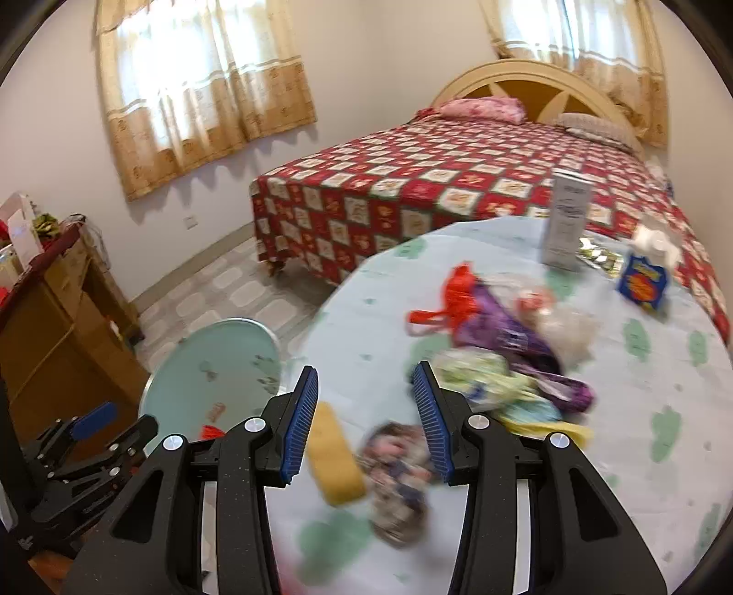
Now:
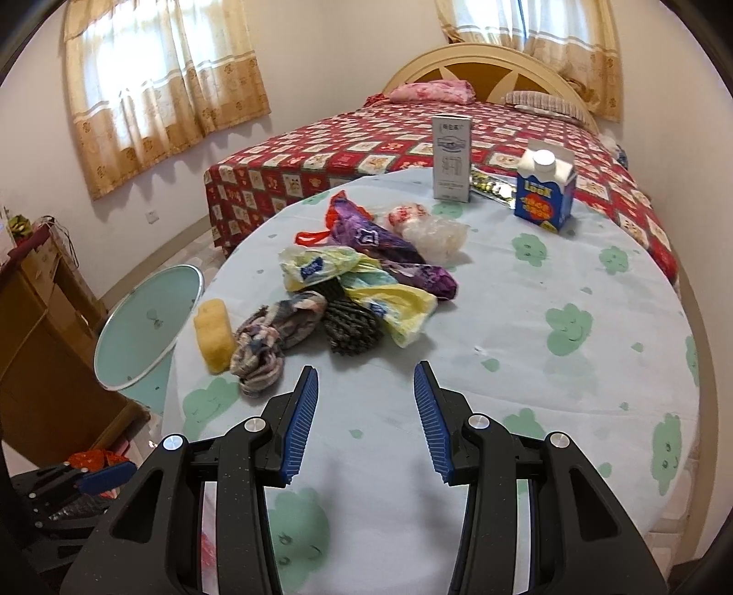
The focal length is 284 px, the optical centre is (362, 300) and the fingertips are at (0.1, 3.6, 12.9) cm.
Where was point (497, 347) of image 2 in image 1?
[617, 461]
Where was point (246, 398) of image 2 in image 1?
[385, 539]
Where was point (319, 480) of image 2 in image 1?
out of view
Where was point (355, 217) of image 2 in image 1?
[498, 313]
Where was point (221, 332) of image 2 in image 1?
[349, 466]
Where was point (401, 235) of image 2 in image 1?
[535, 328]
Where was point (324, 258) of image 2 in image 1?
[486, 384]
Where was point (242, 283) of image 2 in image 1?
[347, 374]
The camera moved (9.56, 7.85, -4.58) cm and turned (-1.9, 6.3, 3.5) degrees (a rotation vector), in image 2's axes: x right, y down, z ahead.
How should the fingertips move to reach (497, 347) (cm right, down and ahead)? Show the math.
Same point in image 1: (617, 461)
Lens distortion: too large to triangulate
Depth ≈ 20.2 cm
Right of the camera ≈ 10.5 cm
Down from the camera ≈ 3.6 cm
Offset = (right, down, depth) − fingertips = (10.5, 3.6, 20.2) − (0.1, 3.6, 12.9) = (10.4, 0.0, 7.3) cm
Is that point where the fingertips would close? no
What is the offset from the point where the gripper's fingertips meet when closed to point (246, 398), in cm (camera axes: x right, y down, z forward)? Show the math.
Same point in image 1: (385, 539)
Lens distortion: too large to triangulate
Depth ≈ 18.9 cm
Right of the camera ≈ -8.6 cm
Down from the camera ≈ 7.3 cm
Offset = (right, down, depth) − fingertips = (-8.6, 7.3, 18.9) − (0.1, 3.6, 12.9) = (-8.7, 3.7, 6.0) cm
Is that point where the fingertips would close? no
